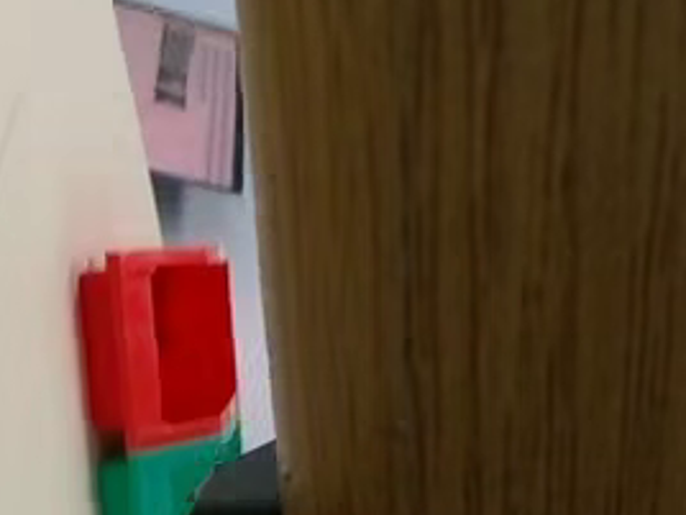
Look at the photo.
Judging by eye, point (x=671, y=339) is 5.7 cm from the camera.
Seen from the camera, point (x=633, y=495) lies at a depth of 5.9 cm.
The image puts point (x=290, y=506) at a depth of 6.5 cm.
